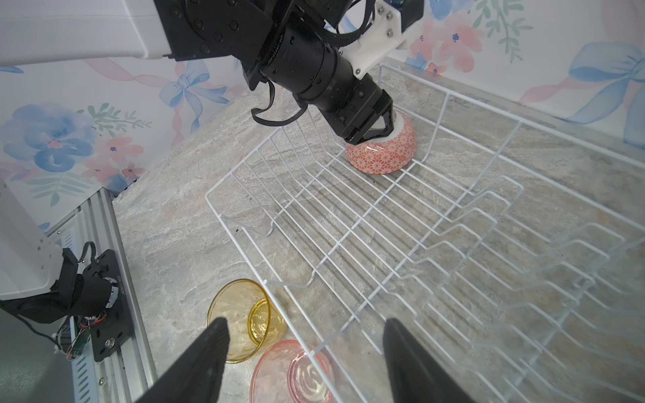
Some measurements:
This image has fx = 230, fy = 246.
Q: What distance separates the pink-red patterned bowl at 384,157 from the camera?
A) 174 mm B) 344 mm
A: B) 344 mm
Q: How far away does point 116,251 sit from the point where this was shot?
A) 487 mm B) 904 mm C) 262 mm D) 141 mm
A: A) 487 mm
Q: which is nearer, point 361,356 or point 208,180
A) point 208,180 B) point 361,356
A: B) point 361,356
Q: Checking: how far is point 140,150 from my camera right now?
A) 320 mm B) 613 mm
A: B) 613 mm
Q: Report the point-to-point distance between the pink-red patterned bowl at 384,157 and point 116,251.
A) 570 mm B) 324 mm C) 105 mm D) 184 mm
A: A) 570 mm
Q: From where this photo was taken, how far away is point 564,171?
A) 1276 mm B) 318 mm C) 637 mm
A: B) 318 mm
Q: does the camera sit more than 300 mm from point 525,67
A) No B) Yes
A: B) Yes
